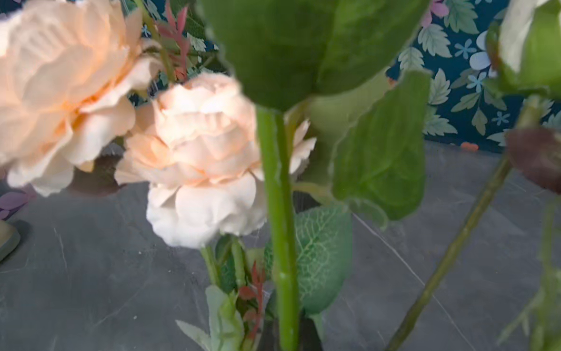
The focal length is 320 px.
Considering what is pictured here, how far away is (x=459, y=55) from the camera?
0.543 metres

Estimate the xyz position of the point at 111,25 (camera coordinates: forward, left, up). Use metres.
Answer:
(0.103, 0.056, 0.046)

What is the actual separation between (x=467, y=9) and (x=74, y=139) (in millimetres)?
581

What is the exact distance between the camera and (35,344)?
470 millimetres

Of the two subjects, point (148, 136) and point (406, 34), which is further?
point (148, 136)

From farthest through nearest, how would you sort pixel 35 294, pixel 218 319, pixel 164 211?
pixel 35 294 → pixel 218 319 → pixel 164 211

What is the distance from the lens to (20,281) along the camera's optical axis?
1.776 ft

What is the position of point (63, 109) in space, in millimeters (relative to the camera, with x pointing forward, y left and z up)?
(98, 68, 19)

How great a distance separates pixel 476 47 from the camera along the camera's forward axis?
0.525m

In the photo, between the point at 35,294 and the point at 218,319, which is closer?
the point at 218,319

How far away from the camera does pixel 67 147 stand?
0.336ft

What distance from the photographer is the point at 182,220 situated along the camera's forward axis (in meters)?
0.115

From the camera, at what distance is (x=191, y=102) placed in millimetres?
112

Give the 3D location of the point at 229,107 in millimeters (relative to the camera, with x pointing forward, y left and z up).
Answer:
(109, 18, 22)

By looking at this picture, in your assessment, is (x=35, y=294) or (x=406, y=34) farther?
(x=35, y=294)

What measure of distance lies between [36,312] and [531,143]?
64.1 cm

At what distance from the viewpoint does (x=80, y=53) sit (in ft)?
0.316

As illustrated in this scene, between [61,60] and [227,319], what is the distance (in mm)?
115

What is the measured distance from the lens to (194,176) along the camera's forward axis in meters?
0.111

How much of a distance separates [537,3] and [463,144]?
60.4 centimetres

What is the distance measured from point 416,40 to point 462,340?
0.439 meters

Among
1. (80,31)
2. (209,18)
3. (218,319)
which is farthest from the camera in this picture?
(218,319)
